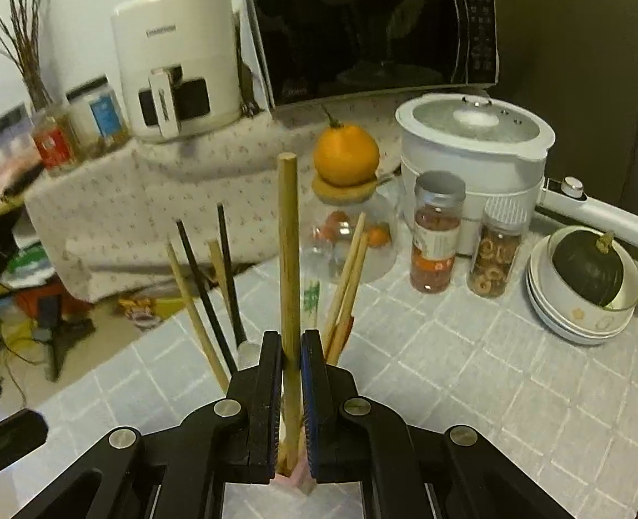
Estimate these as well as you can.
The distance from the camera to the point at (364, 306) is 43 cm.
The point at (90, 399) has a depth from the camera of 34 cm.
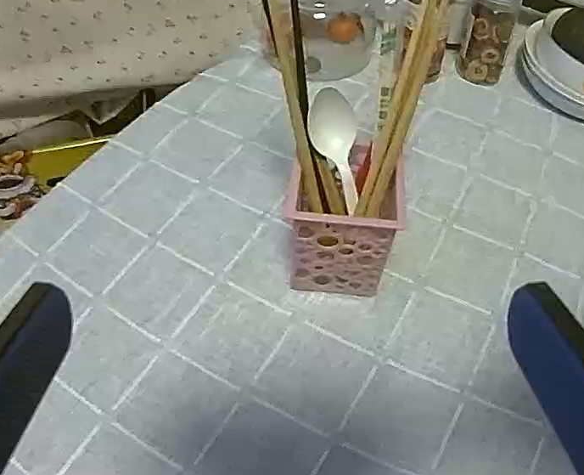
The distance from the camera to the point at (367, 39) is 60 cm.
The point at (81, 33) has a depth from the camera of 65 cm.
